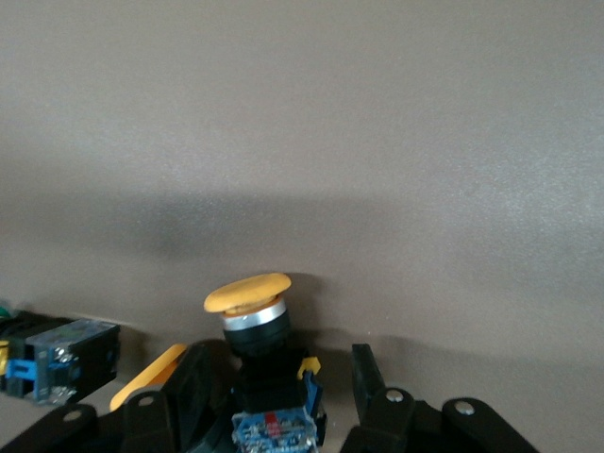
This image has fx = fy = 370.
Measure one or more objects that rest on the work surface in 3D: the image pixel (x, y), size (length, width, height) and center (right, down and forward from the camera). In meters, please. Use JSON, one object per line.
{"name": "yellow plastic part", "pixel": [256, 292], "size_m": [0.033, 0.012, 0.031], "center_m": [-0.021, 0.029, 0.164]}

